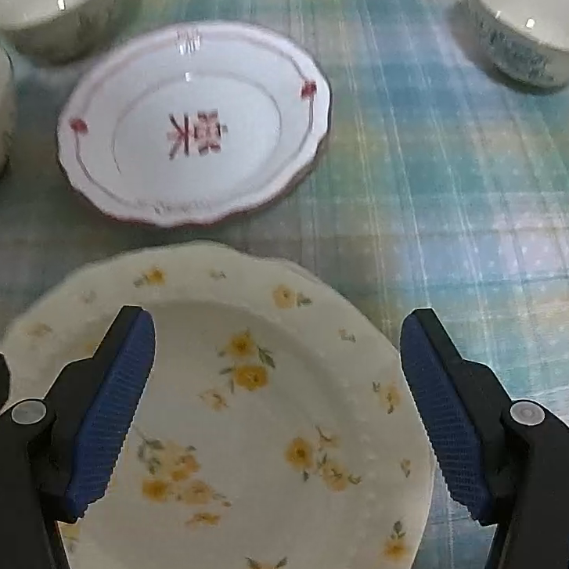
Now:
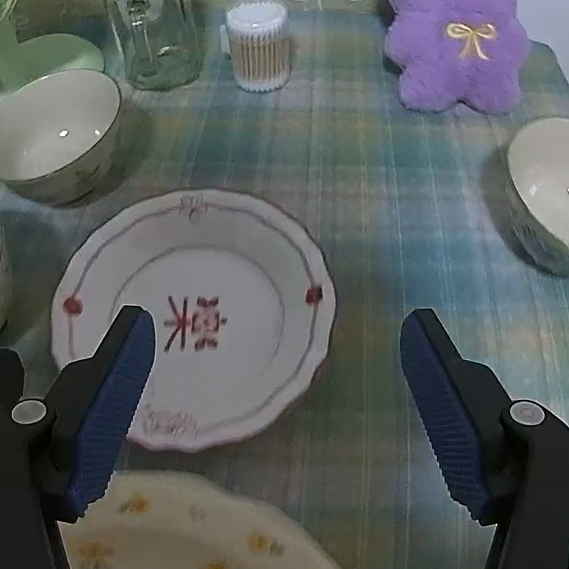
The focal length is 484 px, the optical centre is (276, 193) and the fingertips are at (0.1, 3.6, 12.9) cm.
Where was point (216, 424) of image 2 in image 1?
[227, 198]
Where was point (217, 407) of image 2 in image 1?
[226, 187]
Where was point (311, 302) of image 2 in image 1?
[306, 95]
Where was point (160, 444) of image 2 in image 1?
[173, 222]
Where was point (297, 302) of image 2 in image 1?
[292, 101]
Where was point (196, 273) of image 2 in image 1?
[193, 94]
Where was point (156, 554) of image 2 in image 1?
[176, 329]
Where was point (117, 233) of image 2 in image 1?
[117, 67]
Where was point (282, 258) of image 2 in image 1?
[274, 69]
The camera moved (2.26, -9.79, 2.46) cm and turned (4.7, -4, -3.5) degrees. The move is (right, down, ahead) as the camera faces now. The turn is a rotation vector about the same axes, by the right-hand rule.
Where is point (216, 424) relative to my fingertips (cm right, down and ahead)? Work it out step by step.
In image 1: (227, 198)
Lens distortion: too large to triangulate
Depth ≈ 23.1 cm
Right of the camera ≈ -3.1 cm
Down from the camera ≈ 12.1 cm
Offset = (right, down, depth) − fingertips = (-3.1, 12.1, 23.1) − (0.1, 3.6, 12.9) = (-3.2, 8.5, 10.2) cm
Between the fingers? no
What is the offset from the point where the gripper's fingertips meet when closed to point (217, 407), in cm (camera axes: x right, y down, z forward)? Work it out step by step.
In image 1: (226, 187)
Lens distortion: too large to triangulate
Depth ≈ 25.1 cm
Right of the camera ≈ -3.3 cm
Down from the camera ≈ 12.0 cm
Offset = (right, down, depth) − fingertips = (-3.3, 12.0, 25.1) − (0.1, 3.6, 12.9) = (-3.4, 8.4, 12.2) cm
Between the fingers? no
